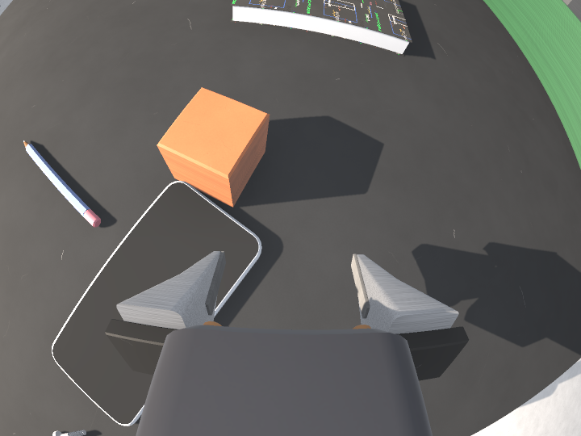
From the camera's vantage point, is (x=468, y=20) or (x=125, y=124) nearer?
(x=125, y=124)

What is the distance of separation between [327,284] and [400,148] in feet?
0.42

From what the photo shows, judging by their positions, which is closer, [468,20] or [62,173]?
[62,173]

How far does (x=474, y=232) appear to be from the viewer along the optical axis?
0.21m

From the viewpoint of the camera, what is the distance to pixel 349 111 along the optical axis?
0.734ft

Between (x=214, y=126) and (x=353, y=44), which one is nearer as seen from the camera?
(x=214, y=126)

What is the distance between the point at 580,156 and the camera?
10.89 inches

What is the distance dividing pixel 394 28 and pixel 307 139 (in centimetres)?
17.5

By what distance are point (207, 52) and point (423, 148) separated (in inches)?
8.34

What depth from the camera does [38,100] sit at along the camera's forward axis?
18.8cm

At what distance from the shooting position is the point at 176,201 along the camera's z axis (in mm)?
174

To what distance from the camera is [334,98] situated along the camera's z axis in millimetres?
225

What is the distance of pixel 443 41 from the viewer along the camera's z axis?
0.947 feet

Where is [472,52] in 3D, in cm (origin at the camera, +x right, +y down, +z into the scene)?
(25.4, -23.0, 29.6)

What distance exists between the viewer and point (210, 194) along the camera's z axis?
0.18m

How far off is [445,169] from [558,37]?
0.41 m

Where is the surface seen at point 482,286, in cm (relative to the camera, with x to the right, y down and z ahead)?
(16.0, 5.7, 19.6)
